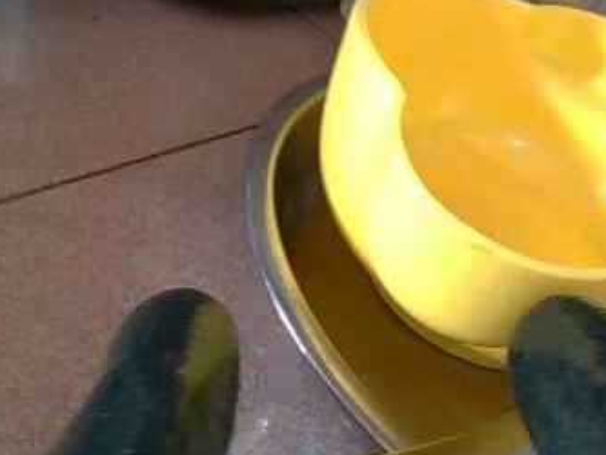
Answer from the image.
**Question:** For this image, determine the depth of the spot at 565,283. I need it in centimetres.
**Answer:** 10.4 cm

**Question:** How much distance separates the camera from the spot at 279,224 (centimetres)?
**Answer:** 15.5 cm

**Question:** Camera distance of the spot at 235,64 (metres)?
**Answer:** 0.245 m

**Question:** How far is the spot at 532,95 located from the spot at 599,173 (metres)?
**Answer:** 0.029 m

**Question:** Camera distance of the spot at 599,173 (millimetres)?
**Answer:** 201 mm

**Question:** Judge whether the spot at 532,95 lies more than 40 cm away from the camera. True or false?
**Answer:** false

